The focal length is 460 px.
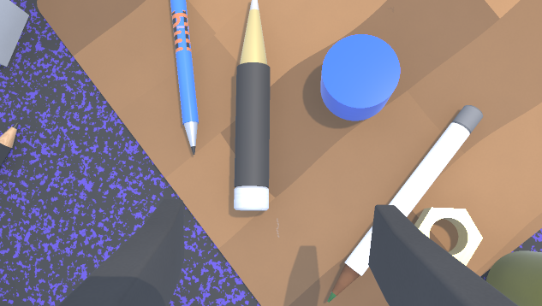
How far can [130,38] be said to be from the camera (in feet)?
0.831

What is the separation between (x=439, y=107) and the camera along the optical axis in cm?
23.3

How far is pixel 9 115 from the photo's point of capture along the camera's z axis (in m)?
0.254

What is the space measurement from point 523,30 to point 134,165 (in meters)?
0.212

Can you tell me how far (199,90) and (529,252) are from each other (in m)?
0.177

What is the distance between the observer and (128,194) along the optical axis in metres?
0.241

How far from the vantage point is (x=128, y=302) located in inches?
3.86

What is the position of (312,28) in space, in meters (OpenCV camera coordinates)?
(0.022, -0.066, 0.245)

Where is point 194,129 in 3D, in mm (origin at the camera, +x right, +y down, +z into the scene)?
(-40, -12, 235)

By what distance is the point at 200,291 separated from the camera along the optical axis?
0.230 metres

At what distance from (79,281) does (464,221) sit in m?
0.195

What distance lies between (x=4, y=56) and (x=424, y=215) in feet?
0.790

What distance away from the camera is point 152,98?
24.6 cm

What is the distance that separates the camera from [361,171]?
0.758 feet
